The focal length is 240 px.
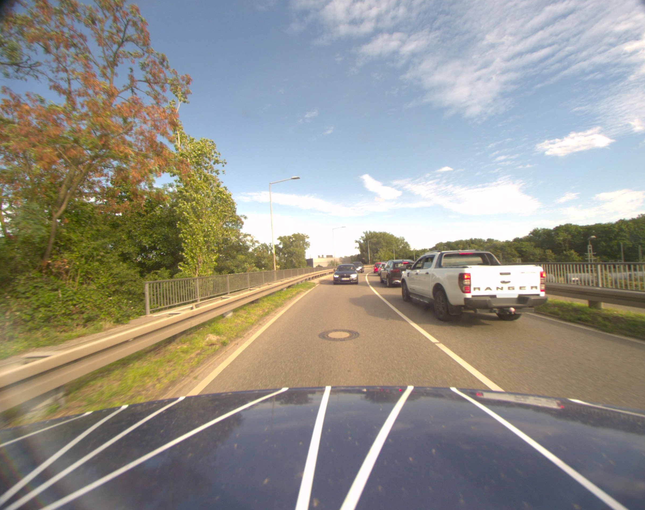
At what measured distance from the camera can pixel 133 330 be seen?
619 cm

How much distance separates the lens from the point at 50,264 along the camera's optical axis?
21.3 ft

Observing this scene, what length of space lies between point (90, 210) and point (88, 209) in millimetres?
74

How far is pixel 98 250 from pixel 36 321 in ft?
8.27

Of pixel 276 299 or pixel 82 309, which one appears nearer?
pixel 82 309

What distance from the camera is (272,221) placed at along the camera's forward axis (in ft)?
68.4

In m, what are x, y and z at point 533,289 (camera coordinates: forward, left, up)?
(4.77, -4.28, -0.69)

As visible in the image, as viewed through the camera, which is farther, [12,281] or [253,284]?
[253,284]

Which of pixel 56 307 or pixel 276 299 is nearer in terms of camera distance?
pixel 56 307

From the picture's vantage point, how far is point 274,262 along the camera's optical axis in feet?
67.6

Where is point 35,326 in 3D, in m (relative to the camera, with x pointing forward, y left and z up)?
(6.29, 7.24, -1.81)

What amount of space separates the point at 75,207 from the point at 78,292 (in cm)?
258

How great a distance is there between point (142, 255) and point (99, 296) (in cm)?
764

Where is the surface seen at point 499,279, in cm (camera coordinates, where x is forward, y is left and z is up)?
(483, -362, -50)

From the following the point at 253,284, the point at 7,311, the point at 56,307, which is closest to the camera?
the point at 7,311

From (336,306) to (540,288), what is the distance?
19.5 feet

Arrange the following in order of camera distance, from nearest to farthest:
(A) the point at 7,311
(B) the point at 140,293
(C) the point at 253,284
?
1. (A) the point at 7,311
2. (B) the point at 140,293
3. (C) the point at 253,284

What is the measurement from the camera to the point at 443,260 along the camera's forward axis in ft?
20.9

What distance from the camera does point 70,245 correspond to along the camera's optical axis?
6948mm

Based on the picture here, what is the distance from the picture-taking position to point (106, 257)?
26.5 feet

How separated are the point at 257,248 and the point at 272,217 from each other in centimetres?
298

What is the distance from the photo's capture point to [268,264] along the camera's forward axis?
20471 mm

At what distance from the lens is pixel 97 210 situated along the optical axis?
7.98 meters
